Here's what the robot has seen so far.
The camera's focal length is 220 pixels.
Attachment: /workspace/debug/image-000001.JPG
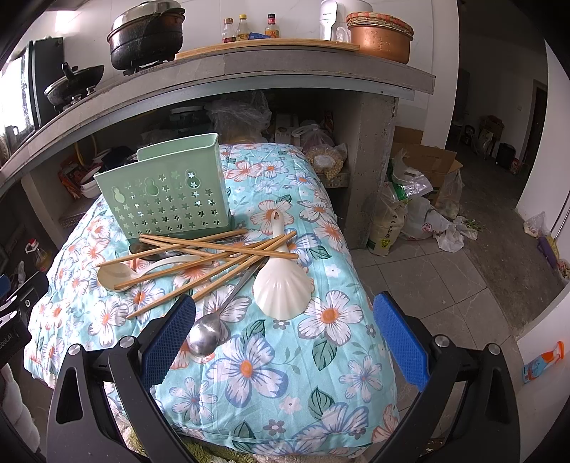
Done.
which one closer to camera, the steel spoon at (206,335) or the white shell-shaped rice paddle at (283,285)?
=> the steel spoon
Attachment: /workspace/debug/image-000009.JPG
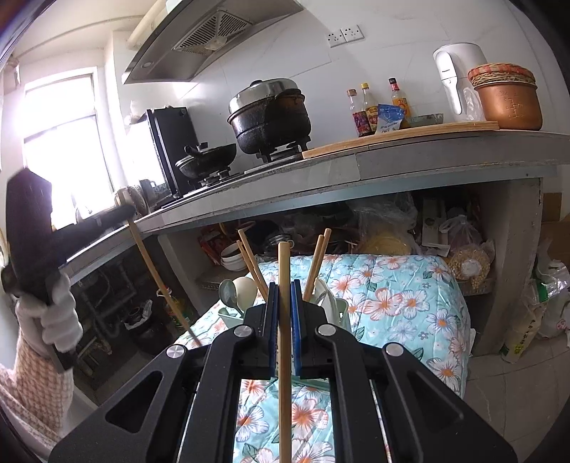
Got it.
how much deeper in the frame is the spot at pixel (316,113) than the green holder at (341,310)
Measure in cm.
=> about 68.4 centimetres
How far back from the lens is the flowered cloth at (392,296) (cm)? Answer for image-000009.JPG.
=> about 36.4 centimetres
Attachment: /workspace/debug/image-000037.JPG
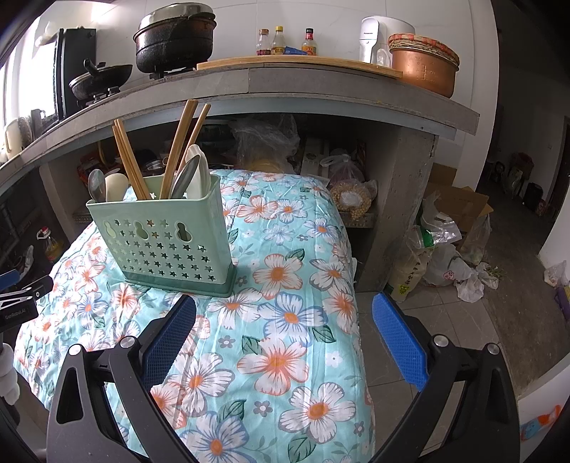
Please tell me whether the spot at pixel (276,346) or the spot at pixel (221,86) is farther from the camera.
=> the spot at pixel (221,86)
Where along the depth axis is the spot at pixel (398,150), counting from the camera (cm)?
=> about 49.2 centimetres
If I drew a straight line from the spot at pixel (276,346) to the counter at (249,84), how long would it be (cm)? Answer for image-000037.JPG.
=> about 46.0 centimetres
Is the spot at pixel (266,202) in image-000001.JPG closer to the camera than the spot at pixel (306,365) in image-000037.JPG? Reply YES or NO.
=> NO
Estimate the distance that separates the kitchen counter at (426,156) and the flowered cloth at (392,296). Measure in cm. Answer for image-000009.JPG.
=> about 27.7 centimetres
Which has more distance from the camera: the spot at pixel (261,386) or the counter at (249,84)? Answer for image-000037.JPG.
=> the counter at (249,84)
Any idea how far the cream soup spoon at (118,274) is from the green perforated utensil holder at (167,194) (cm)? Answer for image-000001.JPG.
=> about 14.2 centimetres
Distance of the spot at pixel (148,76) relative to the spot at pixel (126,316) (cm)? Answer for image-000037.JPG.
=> about 115.7 centimetres
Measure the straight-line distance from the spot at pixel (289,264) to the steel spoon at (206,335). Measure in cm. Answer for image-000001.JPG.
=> about 12.5 centimetres
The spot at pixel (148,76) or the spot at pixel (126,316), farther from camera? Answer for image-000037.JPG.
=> the spot at pixel (148,76)
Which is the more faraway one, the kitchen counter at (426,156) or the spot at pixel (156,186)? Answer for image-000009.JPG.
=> the spot at pixel (156,186)
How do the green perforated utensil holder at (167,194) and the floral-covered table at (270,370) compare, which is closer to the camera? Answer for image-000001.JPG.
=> the floral-covered table
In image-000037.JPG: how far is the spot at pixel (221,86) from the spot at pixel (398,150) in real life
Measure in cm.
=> about 46.0 centimetres
